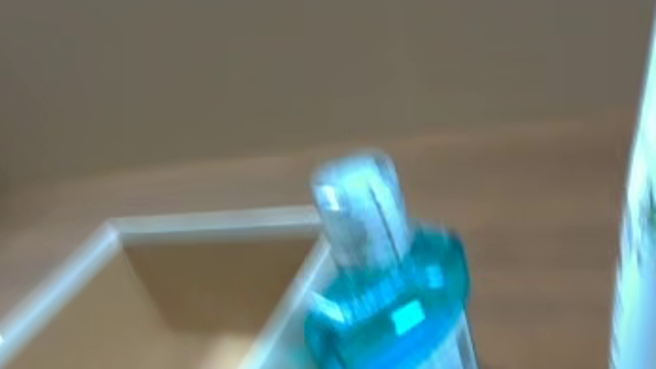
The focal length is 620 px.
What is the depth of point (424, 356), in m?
0.249
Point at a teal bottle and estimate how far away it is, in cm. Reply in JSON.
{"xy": [386, 328], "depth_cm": 24.0}
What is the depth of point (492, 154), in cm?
57.2
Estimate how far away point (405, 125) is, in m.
0.655
